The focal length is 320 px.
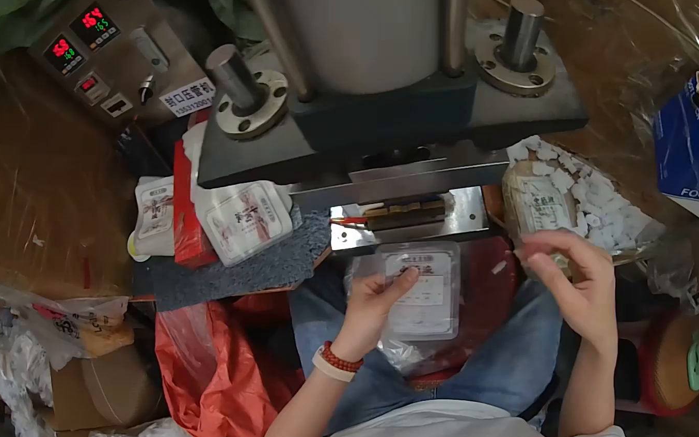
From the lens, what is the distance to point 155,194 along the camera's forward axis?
52.1cm

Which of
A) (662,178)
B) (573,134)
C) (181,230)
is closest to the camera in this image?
(662,178)

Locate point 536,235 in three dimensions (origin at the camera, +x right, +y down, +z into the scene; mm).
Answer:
(146, 13, 220)

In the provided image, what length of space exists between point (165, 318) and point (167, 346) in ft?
0.260

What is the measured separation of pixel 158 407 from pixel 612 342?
1.154 metres

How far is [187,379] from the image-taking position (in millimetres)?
660

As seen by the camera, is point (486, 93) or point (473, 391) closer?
point (486, 93)

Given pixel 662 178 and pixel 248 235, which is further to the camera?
pixel 248 235

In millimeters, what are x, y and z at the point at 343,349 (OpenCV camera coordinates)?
(-11, 157, 361)

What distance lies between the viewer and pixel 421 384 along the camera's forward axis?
0.554 meters

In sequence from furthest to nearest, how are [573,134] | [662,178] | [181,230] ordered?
[181,230]
[573,134]
[662,178]

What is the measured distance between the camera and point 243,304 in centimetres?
70.8

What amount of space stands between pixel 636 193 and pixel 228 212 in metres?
0.557

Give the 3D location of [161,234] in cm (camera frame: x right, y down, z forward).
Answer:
(-32.8, 2.5, 48.1)

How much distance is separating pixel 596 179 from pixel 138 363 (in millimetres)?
1315

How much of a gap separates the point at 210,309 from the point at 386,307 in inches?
17.86

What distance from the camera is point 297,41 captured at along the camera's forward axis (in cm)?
11.7

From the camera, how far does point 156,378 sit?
820mm

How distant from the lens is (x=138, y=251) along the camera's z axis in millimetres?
480

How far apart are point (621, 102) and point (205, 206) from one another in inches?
21.30

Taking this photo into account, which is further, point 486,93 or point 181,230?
point 181,230

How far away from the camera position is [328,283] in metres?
0.604

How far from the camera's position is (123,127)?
1.681ft
